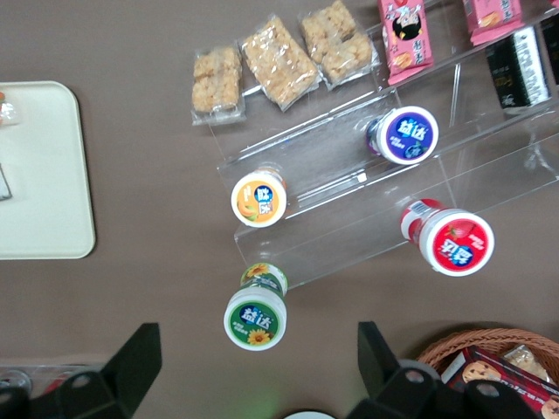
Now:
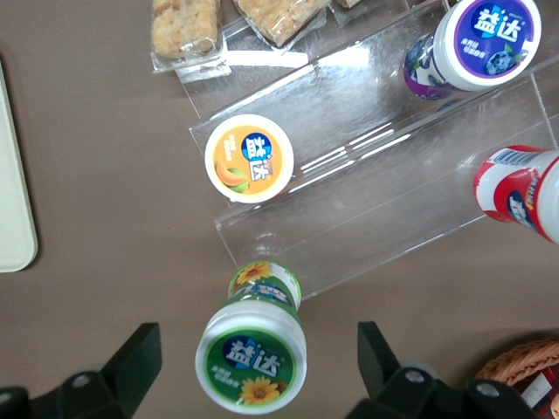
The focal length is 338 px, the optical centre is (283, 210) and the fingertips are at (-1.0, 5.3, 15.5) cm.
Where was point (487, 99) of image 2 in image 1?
[411, 168]
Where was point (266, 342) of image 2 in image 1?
[264, 310]
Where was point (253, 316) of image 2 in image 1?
[257, 295]
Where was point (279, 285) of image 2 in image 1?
[273, 278]
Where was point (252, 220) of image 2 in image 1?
[258, 236]
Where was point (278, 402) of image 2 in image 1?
[268, 344]
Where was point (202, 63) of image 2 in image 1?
[226, 116]
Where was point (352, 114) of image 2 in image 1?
[330, 164]
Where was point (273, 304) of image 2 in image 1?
[269, 289]
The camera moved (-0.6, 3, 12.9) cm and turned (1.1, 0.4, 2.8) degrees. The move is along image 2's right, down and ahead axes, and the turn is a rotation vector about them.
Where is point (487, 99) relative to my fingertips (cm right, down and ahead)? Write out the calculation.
In image 1: (411, 168)
Lens distortion: small
With the camera's turn undone = (411, 168) rotated by (-1.1, -0.4, -2.8) degrees = (406, 169)
Disparity in x = 406 - 487 = -81 px
Pixels from centre = 406 - 283 = 123 px
Depth = (focal length * move right - pixels from centre * move ahead) / disparity = (338 * (-0.6) - 123 * 12.9) / (-81) = (-202.8 - 1586.7) / (-81) = -1789.5 / (-81) = 22.1 cm
Right of the camera ~ 13.6 cm
Down from the camera ~ -7.4 cm
From the fingertips = (right, down, depth) - fingertips = (13.6, -7.4, 22.1) - (-1.0, 5.3, 15.5) = (14.6, -12.7, 6.6) cm
Between the fingers? no
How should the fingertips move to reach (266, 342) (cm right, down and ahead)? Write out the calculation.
In image 1: (264, 310)
Lens distortion: small
With the camera's turn undone = (264, 310) rotated by (-1.1, -0.4, -2.8) degrees = (267, 318)
Disparity in y = 318 - 342 = -24 px
Pixels from centre = 318 - 210 = 108 px
Depth = (focal length * move down - pixels from centre * move ahead) / disparity = (338 * 3 - 108 * 12.9) / (-24) = (1014 - 1393.2) / (-24) = -379.2 / (-24) = 15.8 cm
Right of the camera = (x - centre x) * depth / focal length = (266 - 283) * 15.8 / 338 = -0.8 cm
Down from the camera = (y - centre y) * depth / focal length = (342 - 210) * 15.8 / 338 = 6.2 cm
From the fingertips = (right, down, depth) - fingertips = (-0.8, 6.2, 15.8) - (-1.0, 5.3, 15.5) = (0.2, 0.9, 0.3) cm
Between the fingers? yes
